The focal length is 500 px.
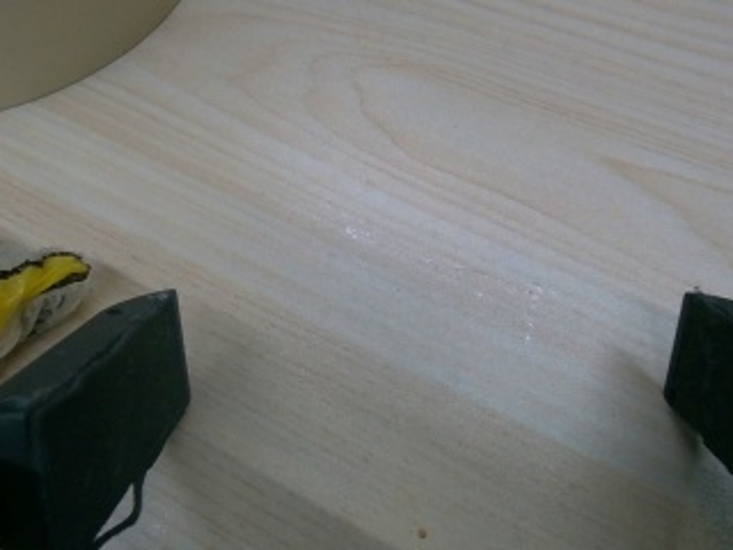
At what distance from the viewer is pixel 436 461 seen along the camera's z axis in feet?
0.299

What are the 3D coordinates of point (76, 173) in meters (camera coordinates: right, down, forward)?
(-0.072, -0.025, 0.125)

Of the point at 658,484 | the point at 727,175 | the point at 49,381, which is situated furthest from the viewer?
the point at 727,175

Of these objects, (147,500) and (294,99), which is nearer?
(147,500)

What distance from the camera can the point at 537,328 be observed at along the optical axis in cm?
10.2

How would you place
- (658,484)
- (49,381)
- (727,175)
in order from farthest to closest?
(727,175)
(658,484)
(49,381)

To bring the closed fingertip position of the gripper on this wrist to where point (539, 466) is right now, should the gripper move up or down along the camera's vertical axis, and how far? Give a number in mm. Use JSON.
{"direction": "down", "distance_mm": 29}

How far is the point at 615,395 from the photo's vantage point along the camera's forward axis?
95 mm

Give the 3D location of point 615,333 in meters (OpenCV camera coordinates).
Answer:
(0.051, 0.012, 0.101)

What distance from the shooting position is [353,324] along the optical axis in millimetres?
104

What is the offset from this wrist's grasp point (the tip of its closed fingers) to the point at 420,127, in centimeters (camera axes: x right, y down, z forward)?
(0.2, -4.4, 1.6)

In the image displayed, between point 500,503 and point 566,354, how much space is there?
1.26 inches

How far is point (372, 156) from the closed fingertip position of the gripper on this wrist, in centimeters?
3.9

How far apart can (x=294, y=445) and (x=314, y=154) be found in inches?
2.73

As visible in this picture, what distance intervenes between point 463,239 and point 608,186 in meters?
0.039

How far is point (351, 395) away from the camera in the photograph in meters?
0.097

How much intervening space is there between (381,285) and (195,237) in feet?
0.145

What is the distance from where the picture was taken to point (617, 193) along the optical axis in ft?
0.382

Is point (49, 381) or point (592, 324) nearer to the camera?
point (49, 381)

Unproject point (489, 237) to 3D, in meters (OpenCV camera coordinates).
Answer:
(0.028, -0.009, 0.112)

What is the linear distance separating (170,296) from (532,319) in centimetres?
7.0

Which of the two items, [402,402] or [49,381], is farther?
[402,402]

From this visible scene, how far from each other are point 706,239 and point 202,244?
4.50 inches

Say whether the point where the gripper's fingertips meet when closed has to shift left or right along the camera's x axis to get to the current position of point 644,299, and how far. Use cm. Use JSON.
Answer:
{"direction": "right", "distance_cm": 4.7}

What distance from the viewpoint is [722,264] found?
4.21 inches

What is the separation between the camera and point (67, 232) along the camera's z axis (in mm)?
117

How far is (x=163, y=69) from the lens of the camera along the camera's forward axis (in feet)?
0.462
